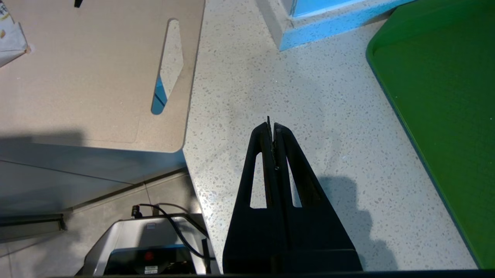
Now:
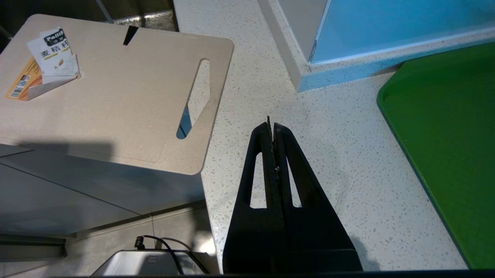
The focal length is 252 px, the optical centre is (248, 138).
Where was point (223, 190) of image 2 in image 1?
[208, 166]
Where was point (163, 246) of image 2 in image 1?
[160, 212]
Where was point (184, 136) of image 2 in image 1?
[160, 111]
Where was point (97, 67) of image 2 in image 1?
[48, 37]
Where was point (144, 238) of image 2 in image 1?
[140, 206]
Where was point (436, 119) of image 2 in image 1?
[428, 70]
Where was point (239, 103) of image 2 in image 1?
[217, 69]
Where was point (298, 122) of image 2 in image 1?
[282, 85]
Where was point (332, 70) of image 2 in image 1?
[317, 23]
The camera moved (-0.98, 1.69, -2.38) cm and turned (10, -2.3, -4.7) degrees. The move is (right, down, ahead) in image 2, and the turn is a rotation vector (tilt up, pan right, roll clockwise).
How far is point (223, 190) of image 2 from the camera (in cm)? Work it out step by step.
Same point in image 1: (208, 166)
Lens distortion: small
Without the rotation = (208, 166) rotated by (-10, 2.3, 4.7) degrees = (213, 208)
Parallax in y = 208 - 190 = 18 px
Pixels from centre = 208 - 138 = 70 px
Depth = (focal length × move down - pixels from centre × move ahead) / parallax = (252 × 1.69 - 70 × (-2.38)) / 18 = (425.88 - (-166.6)) / 18 = 592.48 / 18 = 32.9 cm
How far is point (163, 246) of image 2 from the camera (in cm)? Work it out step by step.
Same point in image 1: (160, 212)
Lens distortion: small
Without the rotation = (160, 212) rotated by (-10, 2.3, 4.7) degrees = (158, 254)
Parallax in y = 254 - 246 = 8 px, too small to triangulate
Depth ≈ 98.2 cm
